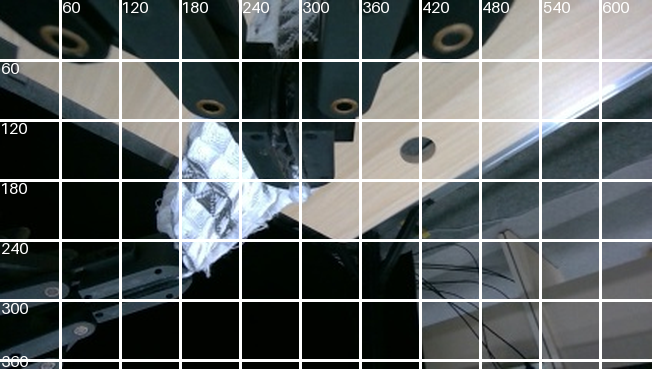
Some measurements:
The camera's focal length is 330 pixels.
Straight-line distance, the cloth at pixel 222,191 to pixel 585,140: 151 centimeters.
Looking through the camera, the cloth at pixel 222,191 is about 11 centimeters away.
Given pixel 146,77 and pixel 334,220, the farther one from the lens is pixel 334,220.
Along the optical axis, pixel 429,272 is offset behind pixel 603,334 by 77 centimeters.
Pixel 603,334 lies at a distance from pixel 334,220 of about 125 centimeters.
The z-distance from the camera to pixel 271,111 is 8 centimeters.
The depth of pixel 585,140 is 123 centimeters.
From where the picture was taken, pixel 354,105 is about 7 centimeters away.
